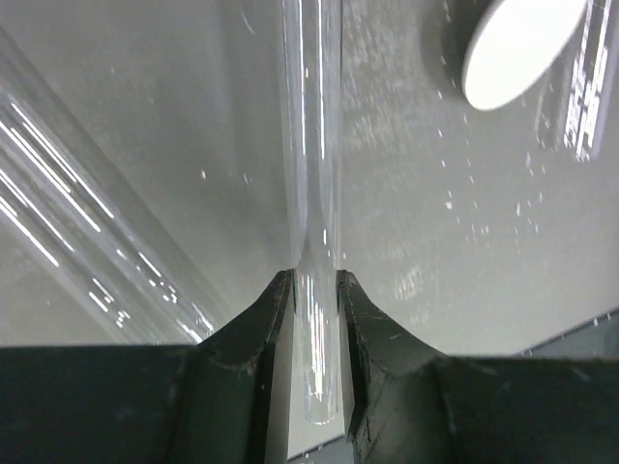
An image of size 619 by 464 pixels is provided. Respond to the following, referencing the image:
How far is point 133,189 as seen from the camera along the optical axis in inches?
5.46

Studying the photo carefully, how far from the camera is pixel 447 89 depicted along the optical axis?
15.1 centimetres

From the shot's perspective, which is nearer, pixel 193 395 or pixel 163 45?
pixel 193 395

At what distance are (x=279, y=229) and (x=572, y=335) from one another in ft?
0.730

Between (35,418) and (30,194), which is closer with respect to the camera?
(35,418)

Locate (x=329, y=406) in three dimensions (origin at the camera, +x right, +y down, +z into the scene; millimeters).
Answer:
(7, 87, 188)

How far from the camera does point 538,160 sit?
18.0 cm

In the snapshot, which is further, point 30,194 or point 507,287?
point 507,287

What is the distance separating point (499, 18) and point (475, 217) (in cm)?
9.2

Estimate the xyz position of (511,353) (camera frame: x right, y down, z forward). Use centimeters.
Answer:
(1.8, 1.1, 3.3)

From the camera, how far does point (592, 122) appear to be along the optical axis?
177 mm

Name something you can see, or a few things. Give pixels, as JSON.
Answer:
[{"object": "thin clear tube", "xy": [311, 145]}]

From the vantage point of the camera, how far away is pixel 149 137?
5.18 inches

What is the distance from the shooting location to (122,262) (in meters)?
0.151

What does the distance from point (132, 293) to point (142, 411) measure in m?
0.142

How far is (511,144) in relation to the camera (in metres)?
0.171

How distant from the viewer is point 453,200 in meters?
0.178

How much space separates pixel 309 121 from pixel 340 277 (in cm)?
5.4
